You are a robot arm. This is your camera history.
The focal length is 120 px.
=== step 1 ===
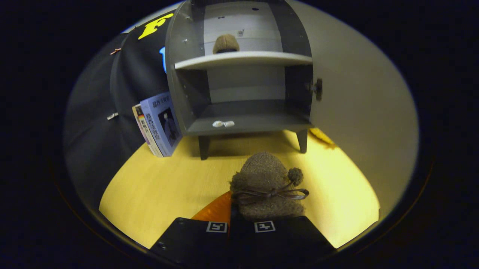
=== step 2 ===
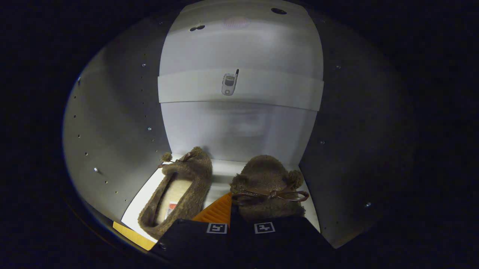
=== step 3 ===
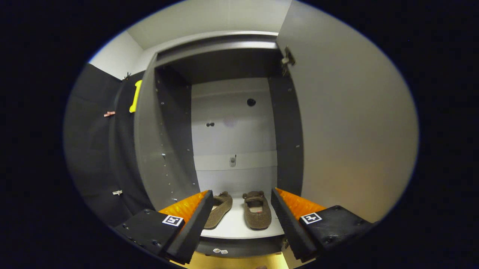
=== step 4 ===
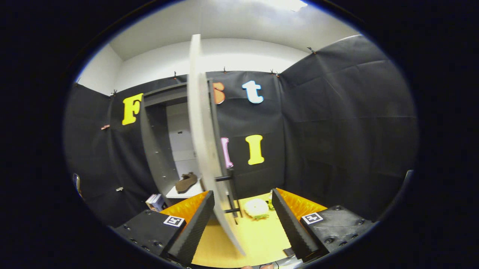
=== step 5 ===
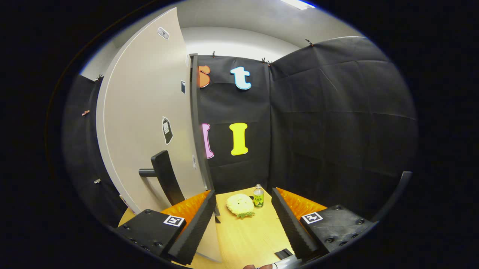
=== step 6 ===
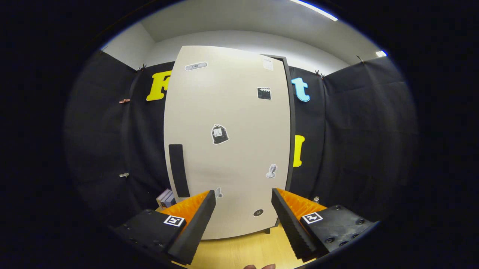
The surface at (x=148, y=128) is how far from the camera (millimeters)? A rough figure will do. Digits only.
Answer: 687
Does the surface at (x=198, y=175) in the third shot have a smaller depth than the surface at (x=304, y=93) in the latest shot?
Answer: yep
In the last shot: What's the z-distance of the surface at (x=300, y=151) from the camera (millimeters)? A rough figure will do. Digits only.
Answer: 942
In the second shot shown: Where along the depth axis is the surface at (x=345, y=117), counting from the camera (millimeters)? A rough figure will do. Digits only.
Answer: 128
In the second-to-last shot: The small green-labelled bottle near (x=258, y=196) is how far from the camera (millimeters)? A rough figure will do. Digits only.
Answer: 615
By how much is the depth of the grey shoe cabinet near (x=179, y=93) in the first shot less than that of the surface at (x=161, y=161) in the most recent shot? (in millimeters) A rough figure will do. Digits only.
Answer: 472
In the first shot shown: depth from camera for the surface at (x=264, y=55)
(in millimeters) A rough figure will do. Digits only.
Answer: 187
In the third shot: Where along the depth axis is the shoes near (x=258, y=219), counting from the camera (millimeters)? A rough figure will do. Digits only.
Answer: 282
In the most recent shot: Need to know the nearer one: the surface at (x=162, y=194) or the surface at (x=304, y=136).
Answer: surface at (x=162, y=194)
